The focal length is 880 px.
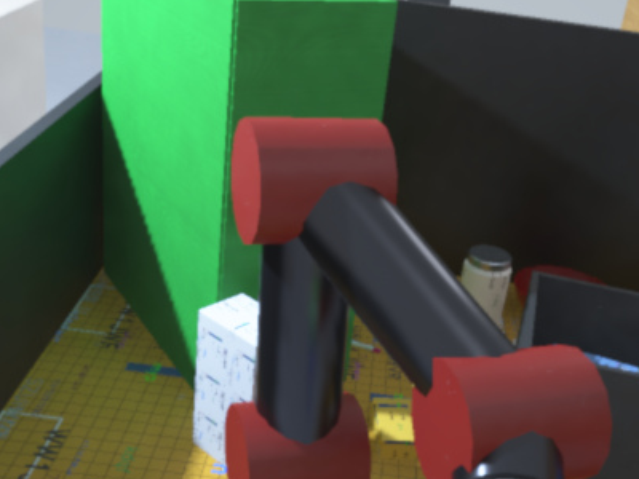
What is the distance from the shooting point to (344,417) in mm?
799

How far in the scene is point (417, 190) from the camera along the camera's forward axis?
147.6cm

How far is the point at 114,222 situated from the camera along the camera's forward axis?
52.82 inches

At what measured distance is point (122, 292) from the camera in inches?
53.48

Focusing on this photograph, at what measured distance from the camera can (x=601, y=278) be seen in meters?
1.511

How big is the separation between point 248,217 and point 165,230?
46.3 cm

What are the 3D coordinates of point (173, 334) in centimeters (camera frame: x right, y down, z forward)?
(-19.4, 12.7, 119.1)

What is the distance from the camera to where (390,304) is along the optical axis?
25.92 inches

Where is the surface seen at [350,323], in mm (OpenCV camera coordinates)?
(41, 111, 1169)

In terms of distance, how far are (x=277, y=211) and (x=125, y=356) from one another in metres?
0.602

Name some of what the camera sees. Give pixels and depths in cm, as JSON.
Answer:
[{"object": "box", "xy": [393, 428], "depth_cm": 107.4}]

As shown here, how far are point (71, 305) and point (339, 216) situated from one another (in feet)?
2.386

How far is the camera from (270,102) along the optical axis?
0.967m

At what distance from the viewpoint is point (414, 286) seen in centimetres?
65.6
